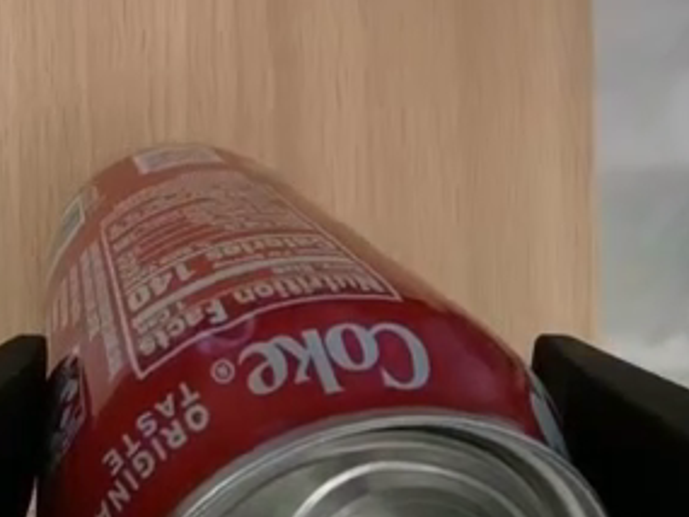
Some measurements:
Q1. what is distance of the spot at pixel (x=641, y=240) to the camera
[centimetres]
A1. I'd say 45.1 centimetres.

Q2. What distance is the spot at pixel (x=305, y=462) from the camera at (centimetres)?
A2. Roughly 7.2 centimetres.

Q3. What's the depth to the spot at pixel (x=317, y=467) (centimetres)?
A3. That's 7.3 centimetres.

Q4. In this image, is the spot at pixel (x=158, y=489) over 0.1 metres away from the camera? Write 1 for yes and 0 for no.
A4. 0

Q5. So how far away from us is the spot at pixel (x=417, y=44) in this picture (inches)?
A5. Its depth is about 8.8 inches.

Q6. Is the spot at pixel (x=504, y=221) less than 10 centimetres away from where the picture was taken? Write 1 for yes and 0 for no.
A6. 0

